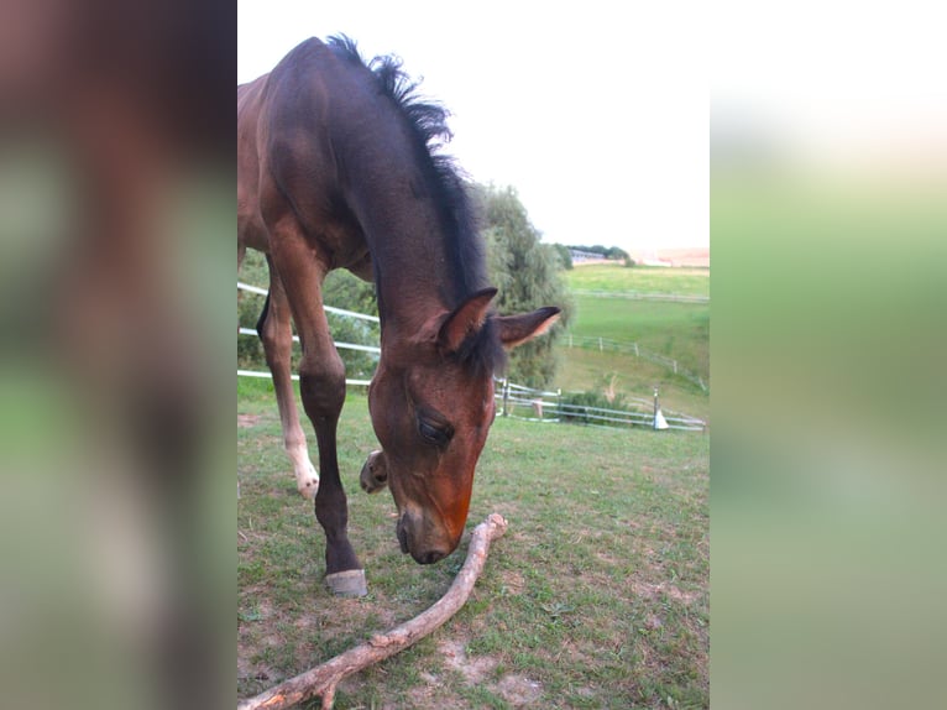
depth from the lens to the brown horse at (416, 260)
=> Approx. 49 in
